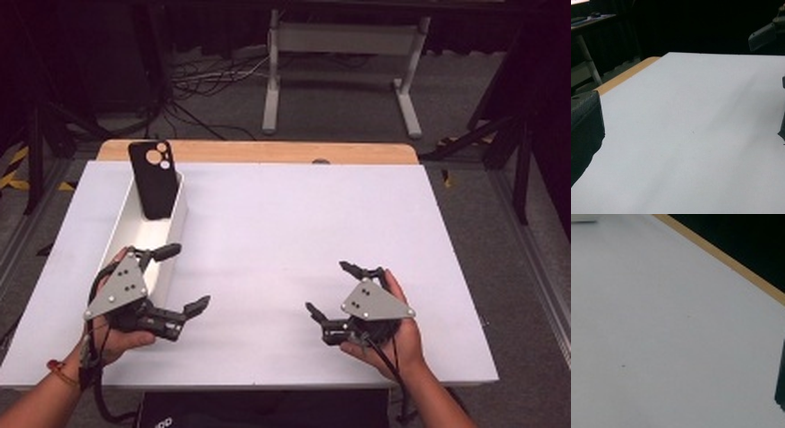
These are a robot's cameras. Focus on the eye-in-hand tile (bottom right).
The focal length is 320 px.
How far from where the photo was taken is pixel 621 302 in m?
0.31

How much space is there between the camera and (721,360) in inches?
11.83

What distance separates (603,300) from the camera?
0.967 ft

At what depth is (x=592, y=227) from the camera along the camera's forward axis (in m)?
0.41

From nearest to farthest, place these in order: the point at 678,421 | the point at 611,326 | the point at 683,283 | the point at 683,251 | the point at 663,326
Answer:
1. the point at 678,421
2. the point at 611,326
3. the point at 663,326
4. the point at 683,283
5. the point at 683,251

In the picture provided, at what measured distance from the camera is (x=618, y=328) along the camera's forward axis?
0.27 metres

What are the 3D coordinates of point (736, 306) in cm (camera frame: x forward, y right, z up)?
(39.7, 6.7, 1.7)

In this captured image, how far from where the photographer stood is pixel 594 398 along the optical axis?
8.11 inches

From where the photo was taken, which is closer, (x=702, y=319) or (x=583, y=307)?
(x=583, y=307)

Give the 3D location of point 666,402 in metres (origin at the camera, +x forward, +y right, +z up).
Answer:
(0.231, -0.009, -0.060)

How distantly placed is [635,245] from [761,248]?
1.38 m

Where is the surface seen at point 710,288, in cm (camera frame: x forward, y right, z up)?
(40.6, 3.7, 3.9)

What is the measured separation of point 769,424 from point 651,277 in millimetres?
198

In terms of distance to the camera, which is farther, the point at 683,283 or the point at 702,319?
the point at 683,283

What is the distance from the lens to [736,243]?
1.65 metres

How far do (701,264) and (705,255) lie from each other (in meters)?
0.04

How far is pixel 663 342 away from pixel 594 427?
11.2 centimetres

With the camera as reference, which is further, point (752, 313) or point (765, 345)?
point (752, 313)

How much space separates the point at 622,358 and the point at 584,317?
0.05 meters

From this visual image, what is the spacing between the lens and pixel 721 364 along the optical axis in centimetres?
29.5

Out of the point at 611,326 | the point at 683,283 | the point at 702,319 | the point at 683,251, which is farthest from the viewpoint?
the point at 683,251

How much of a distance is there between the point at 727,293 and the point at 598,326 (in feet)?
0.67

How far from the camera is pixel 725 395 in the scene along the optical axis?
0.27m
